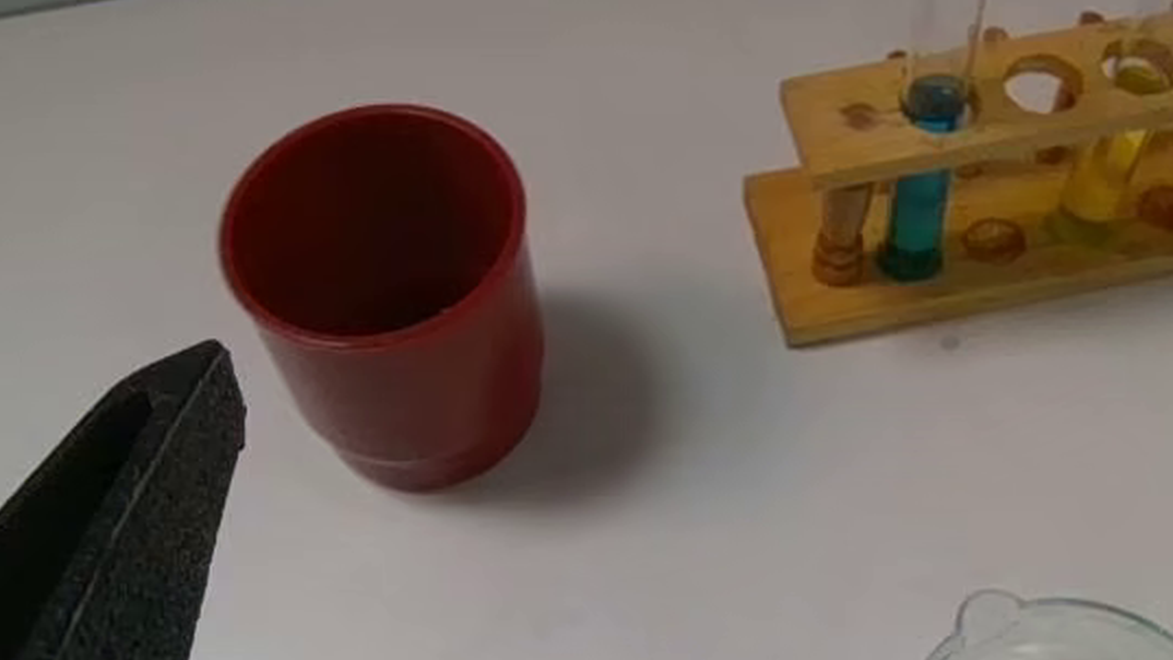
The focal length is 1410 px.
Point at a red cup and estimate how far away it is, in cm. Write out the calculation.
Pixel: (372, 217)
Edge pixels: (312, 122), (504, 458)
Apparent span = √((504 - 312)² + (458 - 122)²) = 387 px
Physical span ≈ 11.2 cm
Depth = focal length × physical span / apparent span = 1410 × 11.2 / 387 = 40.8 cm
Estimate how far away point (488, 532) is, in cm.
43.0
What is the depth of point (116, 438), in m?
0.106
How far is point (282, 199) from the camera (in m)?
0.397
